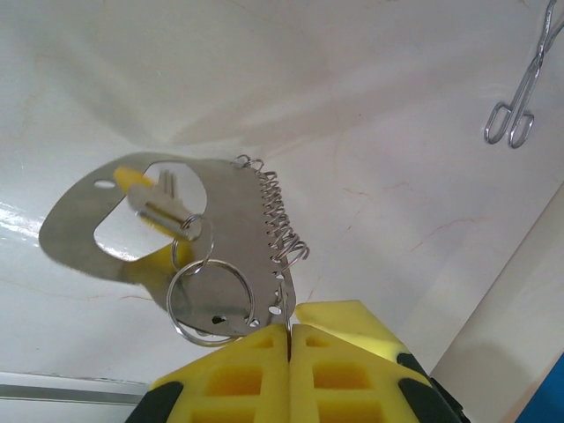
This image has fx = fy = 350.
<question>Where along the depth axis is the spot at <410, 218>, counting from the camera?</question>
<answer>380mm.</answer>
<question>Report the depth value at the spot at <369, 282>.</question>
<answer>385mm or so.</answer>
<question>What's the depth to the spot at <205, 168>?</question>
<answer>Depth: 212mm.</answer>
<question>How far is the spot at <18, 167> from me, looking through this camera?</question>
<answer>The depth is 165mm.</answer>
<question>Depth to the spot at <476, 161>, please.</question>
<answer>415mm, roughly.</answer>
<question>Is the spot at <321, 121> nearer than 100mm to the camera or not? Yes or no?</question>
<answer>no</answer>
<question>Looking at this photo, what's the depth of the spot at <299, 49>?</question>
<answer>Close to 225mm.</answer>
